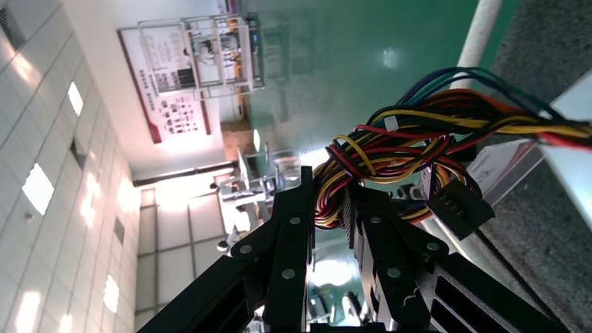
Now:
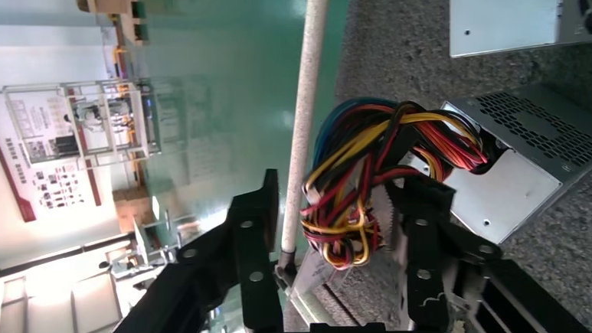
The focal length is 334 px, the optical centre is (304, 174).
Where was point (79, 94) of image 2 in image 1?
[195, 29]
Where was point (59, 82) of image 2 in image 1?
[180, 17]
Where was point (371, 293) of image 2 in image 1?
[526, 224]
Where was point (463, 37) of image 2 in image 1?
out of view
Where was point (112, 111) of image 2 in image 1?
[223, 46]
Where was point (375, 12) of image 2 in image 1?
out of view
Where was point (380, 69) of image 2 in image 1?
out of view
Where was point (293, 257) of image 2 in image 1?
hidden
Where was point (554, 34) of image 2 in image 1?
out of view
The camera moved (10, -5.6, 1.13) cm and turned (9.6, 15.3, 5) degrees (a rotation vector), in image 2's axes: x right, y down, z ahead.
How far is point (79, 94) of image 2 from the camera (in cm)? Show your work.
Match in image 1: (195, 29)
Lens distortion: small
Corrected for the turn = (195, 29) rotated by (-9.6, -15.3, -5) degrees = (83, 91)
Disparity in x = 83 - 79 = 4 px, too small to triangulate
Depth by eye ~ 606.5 cm
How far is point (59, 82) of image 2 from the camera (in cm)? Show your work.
Match in image 1: (180, 17)
Lens distortion: small
Corrected for the turn = (180, 17) rotated by (-9.6, -15.3, -5) degrees = (64, 79)
Disparity in x = 64 - 59 = 5 px, too small to triangulate
Depth by eye ~ 597.1 cm
